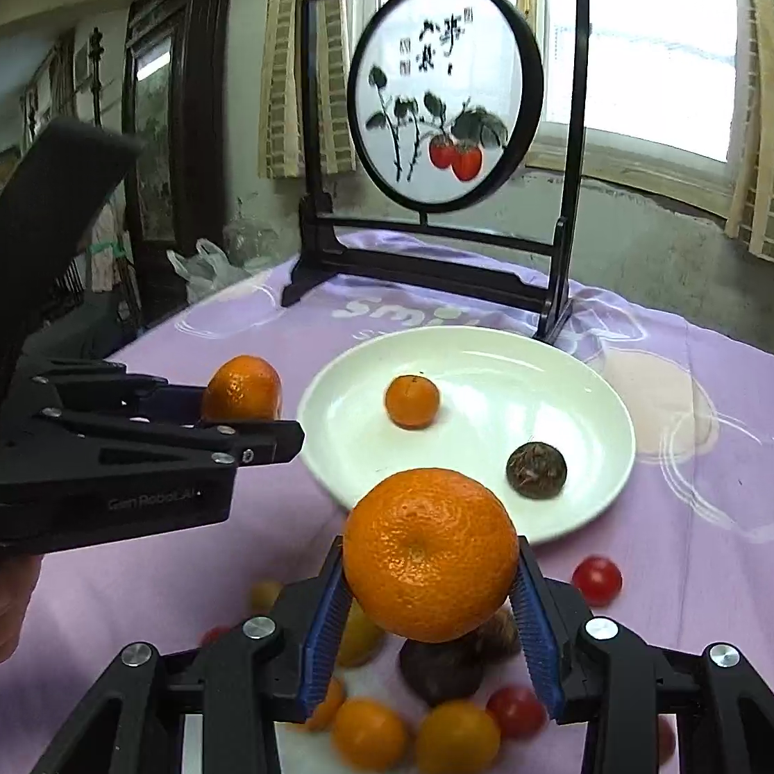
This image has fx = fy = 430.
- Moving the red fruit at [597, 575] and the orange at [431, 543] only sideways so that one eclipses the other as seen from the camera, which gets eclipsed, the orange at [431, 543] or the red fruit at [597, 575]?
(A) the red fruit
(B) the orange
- (A)
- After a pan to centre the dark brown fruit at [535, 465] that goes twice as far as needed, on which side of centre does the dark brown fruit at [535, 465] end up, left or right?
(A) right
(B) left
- (B)
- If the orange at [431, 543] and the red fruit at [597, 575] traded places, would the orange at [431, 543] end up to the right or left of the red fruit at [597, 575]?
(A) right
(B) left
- (A)
